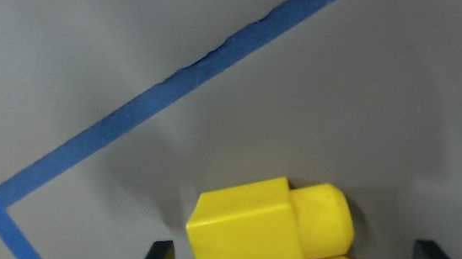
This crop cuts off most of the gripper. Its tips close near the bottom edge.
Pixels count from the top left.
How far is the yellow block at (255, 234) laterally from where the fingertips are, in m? left: 0.016
